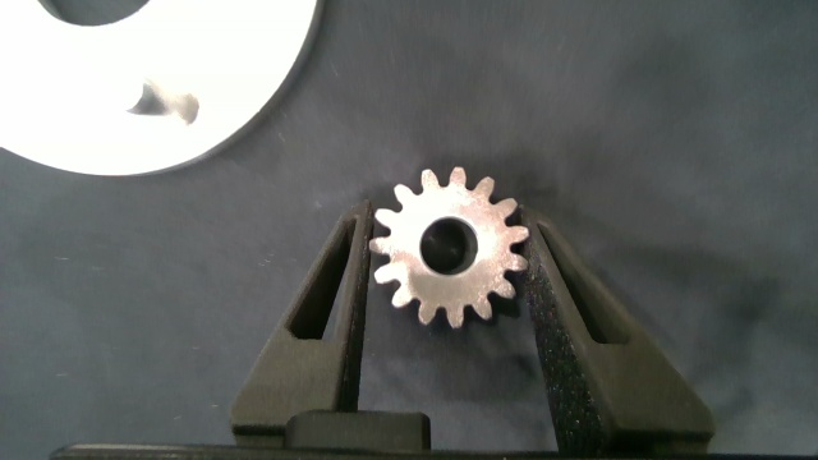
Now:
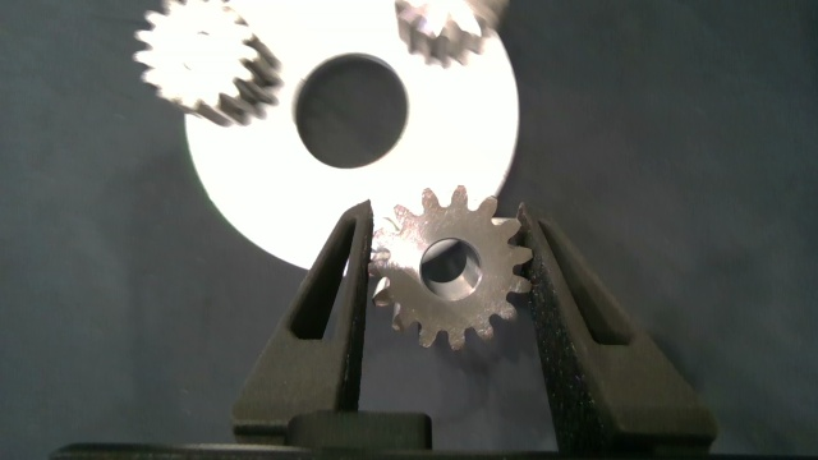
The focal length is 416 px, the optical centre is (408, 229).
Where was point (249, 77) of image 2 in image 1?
out of view
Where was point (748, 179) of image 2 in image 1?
out of view
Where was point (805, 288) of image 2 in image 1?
[784, 92]
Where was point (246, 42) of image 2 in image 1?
out of view
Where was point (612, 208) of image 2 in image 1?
[498, 30]
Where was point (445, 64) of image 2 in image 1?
out of view
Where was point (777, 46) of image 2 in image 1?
out of view
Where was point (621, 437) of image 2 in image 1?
on the gripper
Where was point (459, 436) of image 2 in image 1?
hidden
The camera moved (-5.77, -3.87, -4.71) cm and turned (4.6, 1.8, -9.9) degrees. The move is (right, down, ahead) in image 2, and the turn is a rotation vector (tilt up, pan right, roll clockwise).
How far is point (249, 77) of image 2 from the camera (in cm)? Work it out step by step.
Match in image 1: out of view, so can't triangulate
Depth by eye ≈ 15.6 cm
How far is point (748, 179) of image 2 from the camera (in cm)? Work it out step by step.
Match in image 1: out of view, so can't triangulate
Depth by eye ≈ 18.8 cm
